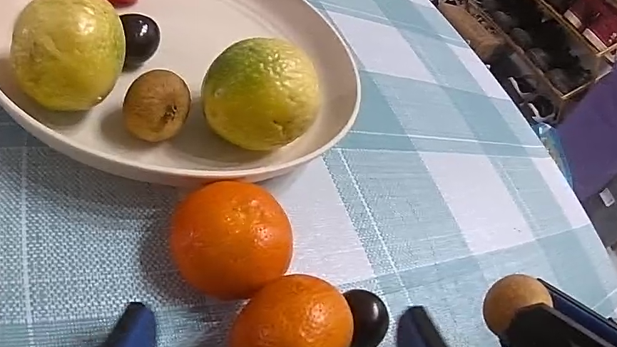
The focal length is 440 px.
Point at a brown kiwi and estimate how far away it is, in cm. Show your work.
Pixel: (156, 105)
Edge pixels: (144, 142), (168, 70)
Apparent size = √((168 − 144)² + (142 − 70)²) = 76 px
Real size ≈ 3.6 cm
Depth = focal length × real size ÷ apparent size = 440 × 3.6 ÷ 76 = 20.8 cm
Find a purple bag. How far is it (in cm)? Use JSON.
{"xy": [616, 119], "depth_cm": 133.8}
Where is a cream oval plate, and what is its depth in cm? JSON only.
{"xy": [145, 172], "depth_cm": 16.9}
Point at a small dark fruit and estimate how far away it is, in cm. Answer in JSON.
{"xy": [368, 323], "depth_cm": 16.8}
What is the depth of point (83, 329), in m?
0.150
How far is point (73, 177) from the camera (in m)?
0.187
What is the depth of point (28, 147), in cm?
18.5
